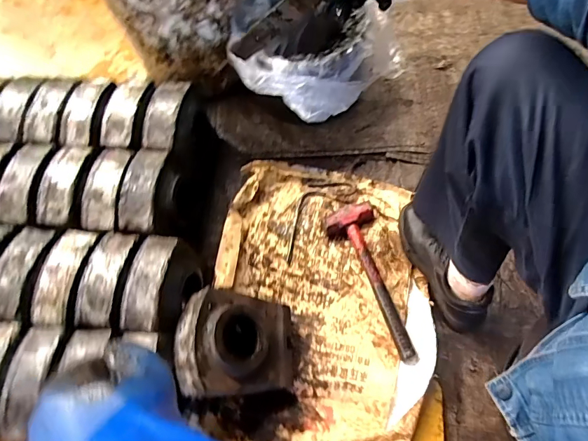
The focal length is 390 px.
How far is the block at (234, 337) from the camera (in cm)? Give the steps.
Edges: (173, 349), (294, 349)
Real size ≈ 20.6 cm
Size in pixels = 294 - 173 = 121 px
Depth = focal length · real size / size in pixels = 390 · 20.6 / 121 = 66.4 cm
